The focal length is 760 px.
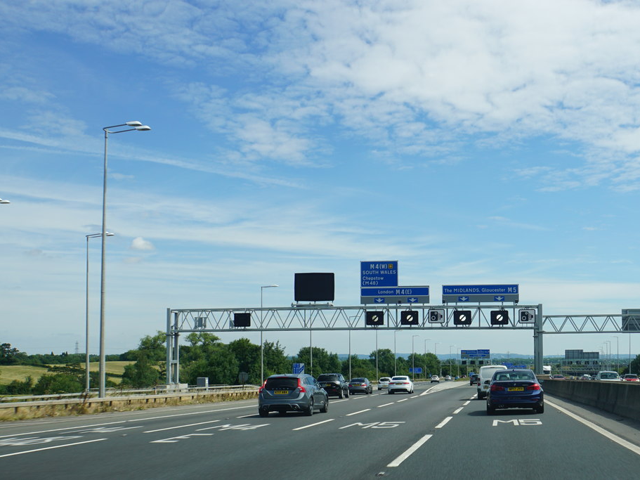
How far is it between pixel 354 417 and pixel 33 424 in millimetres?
10315

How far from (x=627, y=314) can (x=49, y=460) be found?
5643 cm

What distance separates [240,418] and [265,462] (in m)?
13.8

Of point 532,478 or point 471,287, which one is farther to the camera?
point 471,287

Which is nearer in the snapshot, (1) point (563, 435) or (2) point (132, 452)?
(2) point (132, 452)

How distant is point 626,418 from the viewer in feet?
73.3

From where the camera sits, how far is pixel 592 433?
17.3 m

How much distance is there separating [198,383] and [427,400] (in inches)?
1196

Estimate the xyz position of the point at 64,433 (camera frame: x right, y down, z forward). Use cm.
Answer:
(-654, 496, 1932)

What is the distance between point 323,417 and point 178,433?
7968 millimetres

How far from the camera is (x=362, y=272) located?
5834cm

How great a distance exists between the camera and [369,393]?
5800 centimetres

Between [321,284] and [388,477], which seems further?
[321,284]

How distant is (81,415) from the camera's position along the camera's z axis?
28.3 meters

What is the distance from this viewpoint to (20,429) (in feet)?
69.9

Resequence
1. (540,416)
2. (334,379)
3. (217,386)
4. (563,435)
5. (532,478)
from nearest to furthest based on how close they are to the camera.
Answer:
(532,478)
(563,435)
(540,416)
(334,379)
(217,386)

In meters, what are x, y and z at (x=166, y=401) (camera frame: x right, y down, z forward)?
(-7.63, 8.05, 37.65)

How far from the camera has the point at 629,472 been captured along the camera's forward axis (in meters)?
10.7

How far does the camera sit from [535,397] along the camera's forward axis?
23920mm

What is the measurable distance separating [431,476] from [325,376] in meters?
39.0

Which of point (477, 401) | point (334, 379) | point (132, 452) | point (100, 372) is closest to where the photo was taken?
point (132, 452)

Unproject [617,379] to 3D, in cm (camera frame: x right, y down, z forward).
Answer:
(2554, 1194, 6516)

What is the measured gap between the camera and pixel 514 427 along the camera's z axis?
18996 millimetres
